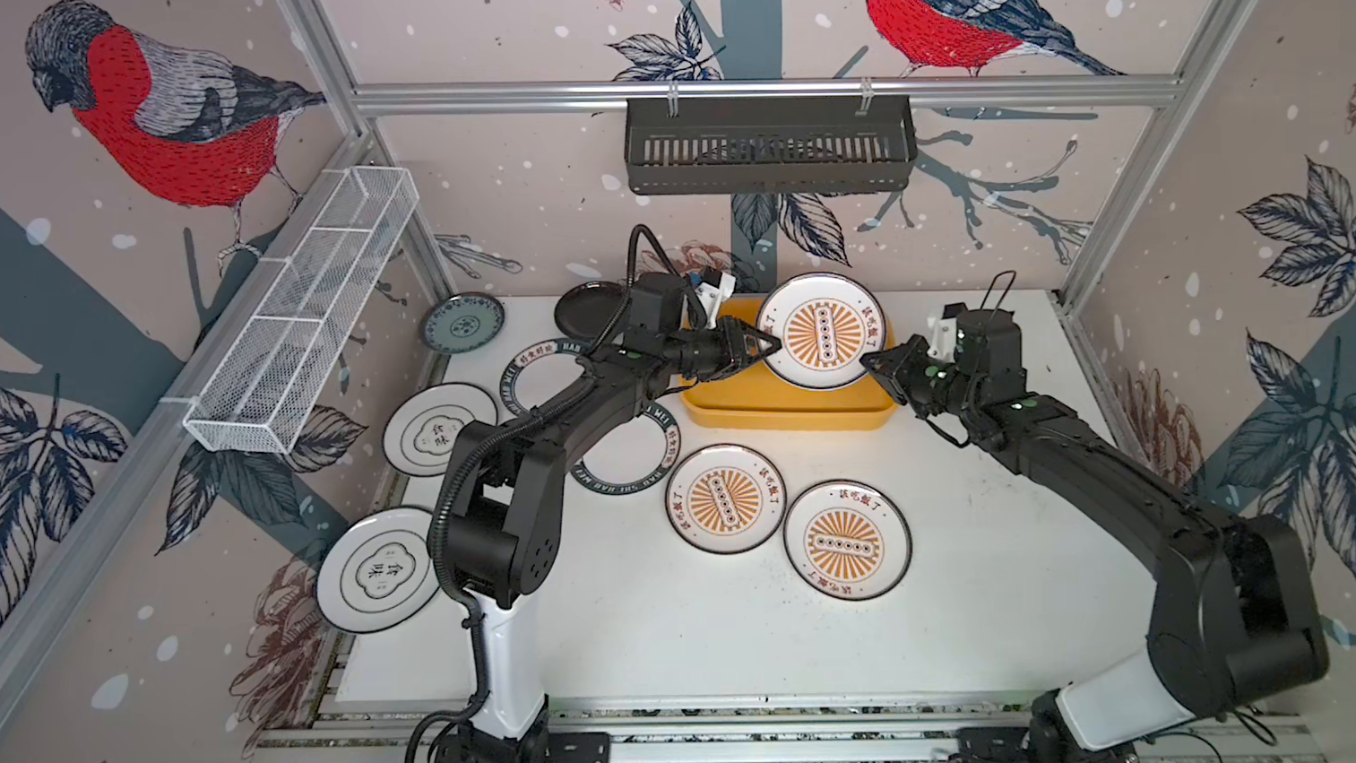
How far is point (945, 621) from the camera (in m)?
0.86
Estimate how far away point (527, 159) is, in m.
1.06
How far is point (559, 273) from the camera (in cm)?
123.0
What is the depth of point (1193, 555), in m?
0.45
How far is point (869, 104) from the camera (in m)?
0.93
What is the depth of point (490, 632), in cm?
56.4
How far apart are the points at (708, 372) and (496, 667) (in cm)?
40.5
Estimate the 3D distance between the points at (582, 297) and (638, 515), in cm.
46.0
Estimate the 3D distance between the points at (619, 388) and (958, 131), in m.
0.70
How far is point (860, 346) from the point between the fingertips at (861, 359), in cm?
1.9
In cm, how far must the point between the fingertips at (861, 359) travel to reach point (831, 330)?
6.0
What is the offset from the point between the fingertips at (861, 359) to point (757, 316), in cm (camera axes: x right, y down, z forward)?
-13.8, -6.0, 3.3
